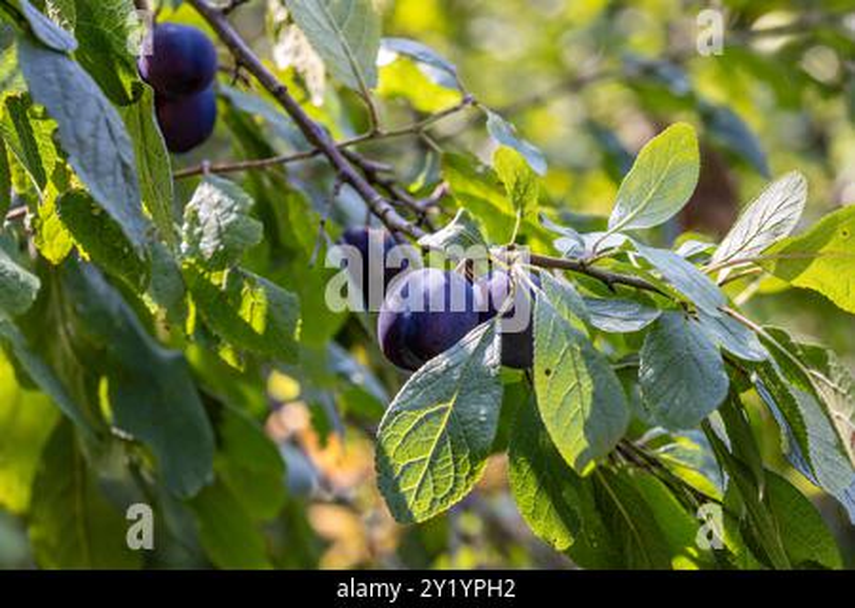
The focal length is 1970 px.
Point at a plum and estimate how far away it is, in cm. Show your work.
Location: (426, 316)
Endpoints: (384, 354), (466, 280)
Size in the image = sqrt((466 - 384)^2 + (354 - 280)^2) = 110 px
Physical size ≈ 3.4 cm
Distance from the camera = focal length * physical size / size in the image = 1970 * 3.4 / 110 = 60.9 cm
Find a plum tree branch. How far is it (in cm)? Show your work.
Location: (316, 151)
Endpoints: (175, 177), (472, 101)
Size in the image = sqrt((472 - 175)^2 + (177 - 101)^2) = 307 px
Physical size ≈ 11.5 cm
Distance from the camera = focal length * physical size / size in the image = 1970 * 11.5 / 307 = 73.8 cm
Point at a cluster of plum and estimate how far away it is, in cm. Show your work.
Location: (445, 322)
Endpoints: (342, 242), (532, 339)
Size in the image = sqrt((532 - 342)^2 + (339 - 242)^2) = 213 px
Physical size ≈ 6.5 cm
Distance from the camera = focal length * physical size / size in the image = 1970 * 6.5 / 213 = 60.1 cm
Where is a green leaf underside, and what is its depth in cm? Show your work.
Location: (88, 133)
Endpoints: (25, 38), (143, 242)
Size in the image = sqrt((143 - 25)^2 + (242 - 38)^2) = 236 px
Physical size ≈ 6.1 cm
Distance from the camera = focal length * physical size / size in the image = 1970 * 6.1 / 236 = 50.9 cm
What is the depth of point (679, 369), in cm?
56.4
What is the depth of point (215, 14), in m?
0.752
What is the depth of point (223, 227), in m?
0.658
